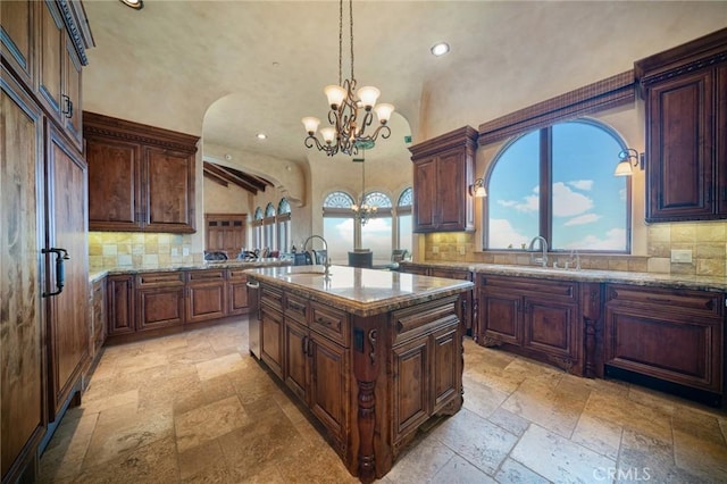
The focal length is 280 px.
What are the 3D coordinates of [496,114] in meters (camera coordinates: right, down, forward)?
(1.73, -1.66, 3.58)

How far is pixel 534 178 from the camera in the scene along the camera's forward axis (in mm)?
3375

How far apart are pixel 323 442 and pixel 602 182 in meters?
3.51

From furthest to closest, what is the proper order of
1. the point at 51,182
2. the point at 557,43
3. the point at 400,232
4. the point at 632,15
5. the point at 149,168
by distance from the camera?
the point at 400,232 > the point at 149,168 > the point at 557,43 > the point at 632,15 > the point at 51,182

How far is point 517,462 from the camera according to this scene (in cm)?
149

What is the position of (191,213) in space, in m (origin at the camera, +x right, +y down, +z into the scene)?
(-2.42, -0.41, 3.87)

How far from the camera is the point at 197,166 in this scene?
401 cm

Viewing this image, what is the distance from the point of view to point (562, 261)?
3.10 m

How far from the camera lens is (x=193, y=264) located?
4.02 meters

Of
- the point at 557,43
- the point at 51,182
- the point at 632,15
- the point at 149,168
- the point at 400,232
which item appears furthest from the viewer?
the point at 400,232

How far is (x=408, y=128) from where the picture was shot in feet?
20.3

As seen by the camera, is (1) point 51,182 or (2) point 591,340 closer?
(1) point 51,182

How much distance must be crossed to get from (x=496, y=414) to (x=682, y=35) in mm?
3462

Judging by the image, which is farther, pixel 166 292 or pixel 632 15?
pixel 166 292

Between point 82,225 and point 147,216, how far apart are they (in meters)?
1.64

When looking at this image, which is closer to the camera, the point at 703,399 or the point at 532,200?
the point at 703,399

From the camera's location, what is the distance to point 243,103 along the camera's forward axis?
15.4 ft

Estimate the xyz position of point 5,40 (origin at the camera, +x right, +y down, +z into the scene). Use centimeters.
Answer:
(-139, -78, 107)

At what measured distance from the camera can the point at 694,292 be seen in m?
1.99

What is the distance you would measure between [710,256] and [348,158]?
7175 mm

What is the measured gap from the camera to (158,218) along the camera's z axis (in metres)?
3.63

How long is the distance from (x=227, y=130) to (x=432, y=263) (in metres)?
5.10

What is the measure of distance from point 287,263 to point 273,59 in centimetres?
300
